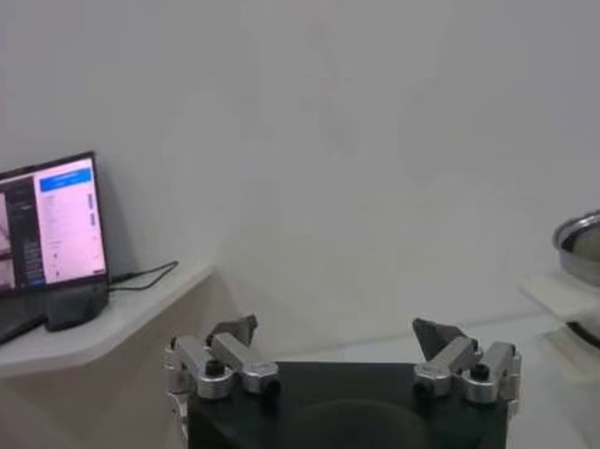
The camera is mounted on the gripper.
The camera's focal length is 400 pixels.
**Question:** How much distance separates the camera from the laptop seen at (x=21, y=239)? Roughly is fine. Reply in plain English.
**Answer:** It's about 31 inches away.

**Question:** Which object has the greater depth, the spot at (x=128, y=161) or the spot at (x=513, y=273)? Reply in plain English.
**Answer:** Farther: the spot at (x=128, y=161)

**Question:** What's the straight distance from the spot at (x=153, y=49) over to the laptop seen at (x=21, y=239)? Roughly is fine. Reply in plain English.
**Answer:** My estimate is 17 inches.

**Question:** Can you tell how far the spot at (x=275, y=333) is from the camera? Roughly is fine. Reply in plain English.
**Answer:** It's about 30 inches away.

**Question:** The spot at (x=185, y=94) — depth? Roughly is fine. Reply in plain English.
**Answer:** The camera is 29 inches from the spot at (x=185, y=94).

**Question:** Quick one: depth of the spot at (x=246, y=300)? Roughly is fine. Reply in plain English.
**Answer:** I'd estimate 30 inches.

